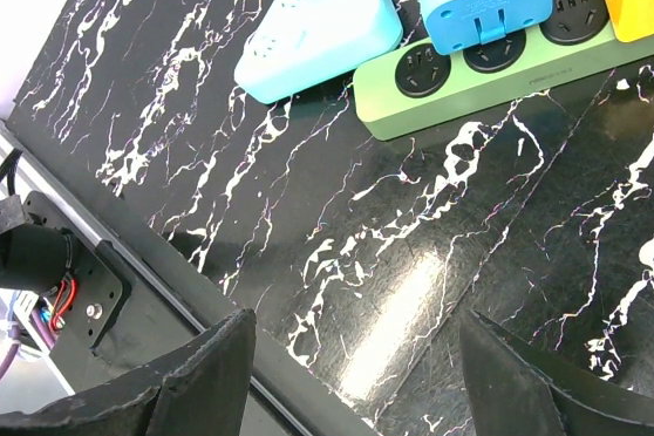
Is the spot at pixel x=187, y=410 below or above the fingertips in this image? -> Below.
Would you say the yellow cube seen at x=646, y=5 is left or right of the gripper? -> Right.
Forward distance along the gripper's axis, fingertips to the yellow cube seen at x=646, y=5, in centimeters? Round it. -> 15 centimeters.
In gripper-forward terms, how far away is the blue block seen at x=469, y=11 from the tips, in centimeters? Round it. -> 17 centimeters.
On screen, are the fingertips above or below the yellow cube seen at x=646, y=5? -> Below.
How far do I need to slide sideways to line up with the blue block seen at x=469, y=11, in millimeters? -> 58 millimeters to the right.
